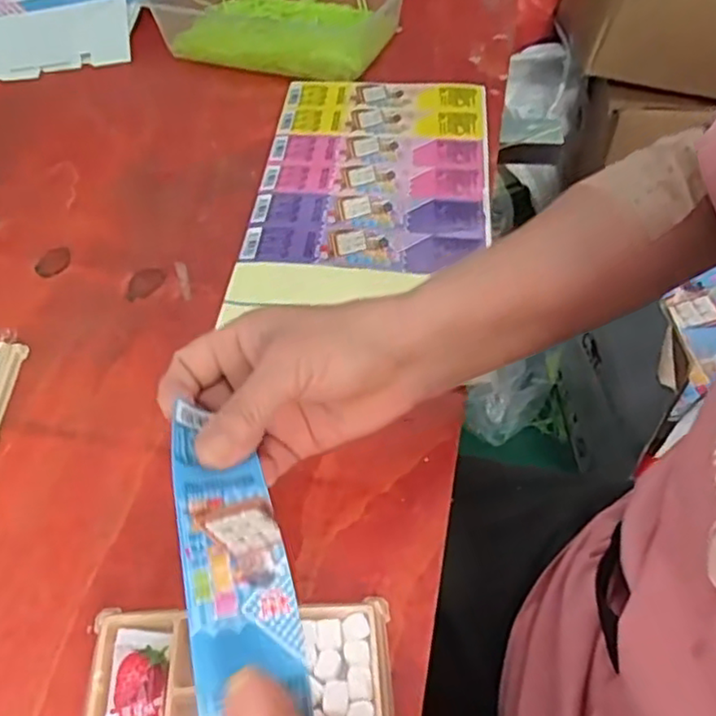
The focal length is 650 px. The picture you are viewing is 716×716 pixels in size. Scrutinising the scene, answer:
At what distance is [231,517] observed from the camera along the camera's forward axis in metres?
0.246

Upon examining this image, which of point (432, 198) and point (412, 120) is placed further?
point (412, 120)

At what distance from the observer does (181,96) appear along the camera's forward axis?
60.5 cm

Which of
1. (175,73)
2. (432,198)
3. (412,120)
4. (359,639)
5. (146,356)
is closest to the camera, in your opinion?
(359,639)

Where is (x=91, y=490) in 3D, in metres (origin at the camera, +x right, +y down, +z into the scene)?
(-0.150, 0.075, 0.348)

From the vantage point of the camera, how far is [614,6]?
937mm

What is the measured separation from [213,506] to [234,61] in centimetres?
51.0

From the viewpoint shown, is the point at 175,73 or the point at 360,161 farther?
the point at 175,73

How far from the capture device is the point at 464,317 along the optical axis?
297 mm

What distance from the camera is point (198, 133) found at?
1.848 ft

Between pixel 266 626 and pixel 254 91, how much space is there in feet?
1.707

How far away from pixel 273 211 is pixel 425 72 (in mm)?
232

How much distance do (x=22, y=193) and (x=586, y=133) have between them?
0.970m

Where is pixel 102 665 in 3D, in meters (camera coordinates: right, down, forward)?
(-0.117, 0.140, 0.277)

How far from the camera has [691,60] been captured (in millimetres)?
960

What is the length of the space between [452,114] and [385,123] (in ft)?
0.187

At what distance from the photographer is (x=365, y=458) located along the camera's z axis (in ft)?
1.168

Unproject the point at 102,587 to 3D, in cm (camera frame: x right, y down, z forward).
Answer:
(-12.9, 11.6, 30.8)

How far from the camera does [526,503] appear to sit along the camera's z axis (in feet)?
1.350

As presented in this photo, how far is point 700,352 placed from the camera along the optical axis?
35.01 inches

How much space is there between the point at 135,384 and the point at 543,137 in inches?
17.30

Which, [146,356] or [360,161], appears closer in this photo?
[146,356]

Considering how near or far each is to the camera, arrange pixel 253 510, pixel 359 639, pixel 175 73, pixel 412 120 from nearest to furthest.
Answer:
1. pixel 253 510
2. pixel 359 639
3. pixel 412 120
4. pixel 175 73
